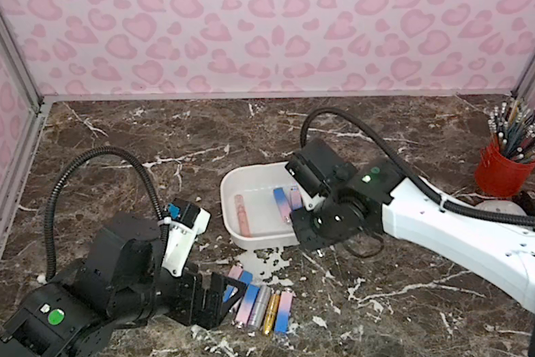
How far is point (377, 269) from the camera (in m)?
0.951
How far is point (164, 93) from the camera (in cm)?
127.4
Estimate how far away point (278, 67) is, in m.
1.220
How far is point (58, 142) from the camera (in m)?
1.162
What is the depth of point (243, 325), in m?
0.877
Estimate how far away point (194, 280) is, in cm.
61.6
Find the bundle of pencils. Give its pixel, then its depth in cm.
(526, 133), 92.6 cm
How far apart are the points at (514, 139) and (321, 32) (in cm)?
45.6
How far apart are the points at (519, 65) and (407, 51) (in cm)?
27.9
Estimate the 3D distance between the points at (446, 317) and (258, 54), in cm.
67.3
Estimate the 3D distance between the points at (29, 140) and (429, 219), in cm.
98.1
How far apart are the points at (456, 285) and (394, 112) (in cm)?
43.5
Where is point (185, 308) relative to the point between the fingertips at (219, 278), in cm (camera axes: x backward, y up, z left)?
10.1, -1.0, 3.4
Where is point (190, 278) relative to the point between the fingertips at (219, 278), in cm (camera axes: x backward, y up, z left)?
10.3, 2.7, 2.9
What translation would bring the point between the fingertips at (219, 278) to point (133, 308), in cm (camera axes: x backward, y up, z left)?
14.4, 0.4, 8.8
